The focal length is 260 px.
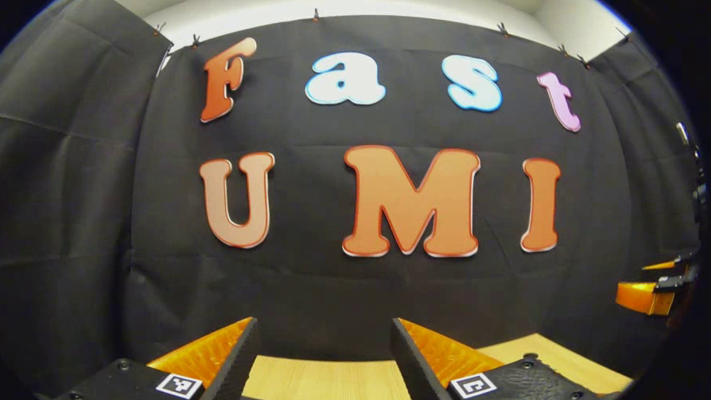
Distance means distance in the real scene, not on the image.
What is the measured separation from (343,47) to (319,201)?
0.663 meters

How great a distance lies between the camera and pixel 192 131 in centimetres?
76.2

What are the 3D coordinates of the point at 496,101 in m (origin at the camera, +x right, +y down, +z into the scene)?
(0.479, -0.373, 0.696)

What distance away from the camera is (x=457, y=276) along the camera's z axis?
618 mm

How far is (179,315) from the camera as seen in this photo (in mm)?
666

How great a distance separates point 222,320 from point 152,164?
27.24 inches

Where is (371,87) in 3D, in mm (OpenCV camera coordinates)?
(60, -404, 732)

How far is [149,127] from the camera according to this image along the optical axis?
712 millimetres

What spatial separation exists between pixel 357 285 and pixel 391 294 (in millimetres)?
100

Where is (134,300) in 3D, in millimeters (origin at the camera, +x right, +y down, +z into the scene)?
(-765, 396, 573)

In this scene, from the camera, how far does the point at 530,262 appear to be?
0.610 meters

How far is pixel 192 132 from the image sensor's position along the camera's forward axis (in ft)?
2.498

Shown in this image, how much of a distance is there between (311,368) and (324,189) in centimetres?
57.5

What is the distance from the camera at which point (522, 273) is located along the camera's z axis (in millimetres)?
607

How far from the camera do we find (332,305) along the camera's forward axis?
2.170ft

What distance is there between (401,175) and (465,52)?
0.643m

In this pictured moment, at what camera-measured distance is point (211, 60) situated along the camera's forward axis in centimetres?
78.7

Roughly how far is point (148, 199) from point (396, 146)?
2.815 ft
